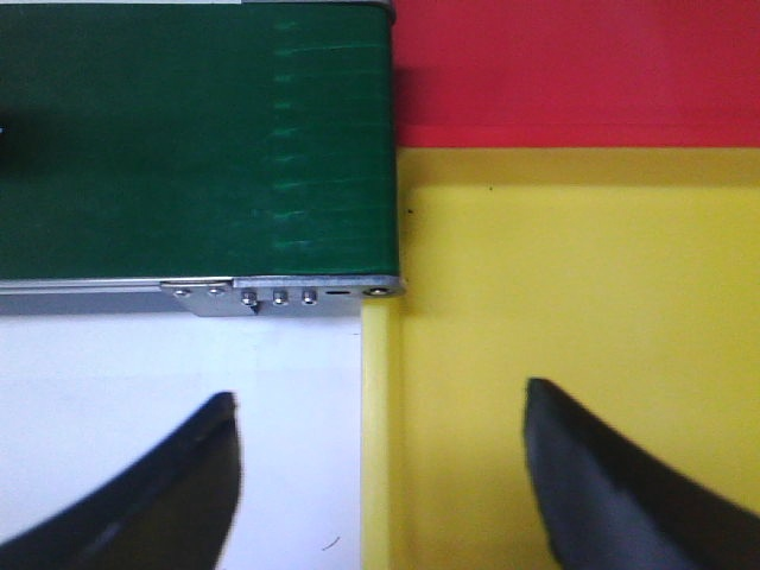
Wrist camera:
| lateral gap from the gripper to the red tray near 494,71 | right by 7 centimetres |
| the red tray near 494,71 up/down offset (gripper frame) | up by 6 centimetres |
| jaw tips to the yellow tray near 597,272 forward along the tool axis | 22 centimetres |
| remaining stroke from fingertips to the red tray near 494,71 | 30 centimetres |
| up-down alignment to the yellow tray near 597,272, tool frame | down by 5 centimetres |
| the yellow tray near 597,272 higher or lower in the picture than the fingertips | higher |
